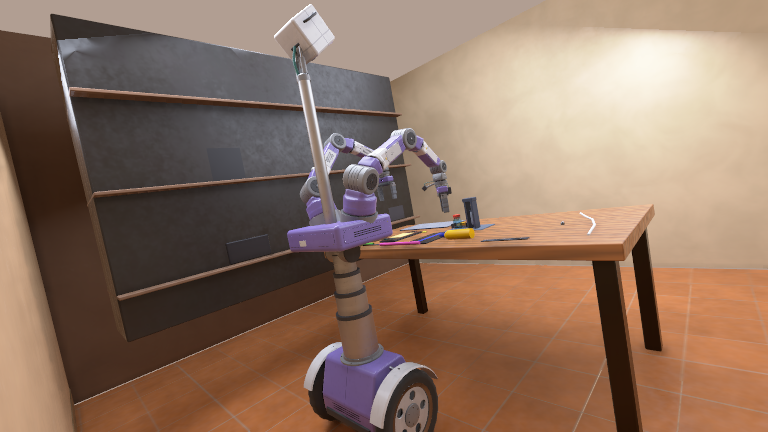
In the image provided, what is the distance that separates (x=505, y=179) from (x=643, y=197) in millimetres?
1258

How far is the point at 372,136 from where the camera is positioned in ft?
9.92

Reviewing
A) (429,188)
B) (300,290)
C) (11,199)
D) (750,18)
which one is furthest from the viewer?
(429,188)

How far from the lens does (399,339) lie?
2406 mm

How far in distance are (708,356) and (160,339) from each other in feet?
11.83

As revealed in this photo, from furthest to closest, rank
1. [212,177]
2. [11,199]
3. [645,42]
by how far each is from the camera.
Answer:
[645,42]
[212,177]
[11,199]

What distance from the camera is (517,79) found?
136.30 inches

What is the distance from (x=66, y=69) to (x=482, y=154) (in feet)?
11.59

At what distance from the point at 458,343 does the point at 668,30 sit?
294.9 centimetres

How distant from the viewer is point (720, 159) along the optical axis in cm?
253.7

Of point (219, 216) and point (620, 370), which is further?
point (219, 216)

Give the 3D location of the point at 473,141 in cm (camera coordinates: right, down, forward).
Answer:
(106.8, -88.9, 392.3)

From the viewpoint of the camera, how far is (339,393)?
142.5 cm

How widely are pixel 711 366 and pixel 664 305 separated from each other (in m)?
0.75

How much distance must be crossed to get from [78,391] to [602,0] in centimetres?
516.7

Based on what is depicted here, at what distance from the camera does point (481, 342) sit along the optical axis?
214.2 cm

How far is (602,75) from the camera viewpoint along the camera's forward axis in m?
2.96

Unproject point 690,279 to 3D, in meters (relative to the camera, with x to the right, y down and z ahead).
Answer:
(2.349, 0.487, 2.521)

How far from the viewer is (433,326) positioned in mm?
2523

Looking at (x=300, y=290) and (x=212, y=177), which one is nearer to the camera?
(x=212, y=177)

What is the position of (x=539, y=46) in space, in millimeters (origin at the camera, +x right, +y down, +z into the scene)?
(1544, -1684, 3267)

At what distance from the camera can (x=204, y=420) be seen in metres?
1.84

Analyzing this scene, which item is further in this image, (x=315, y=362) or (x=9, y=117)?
(x=9, y=117)
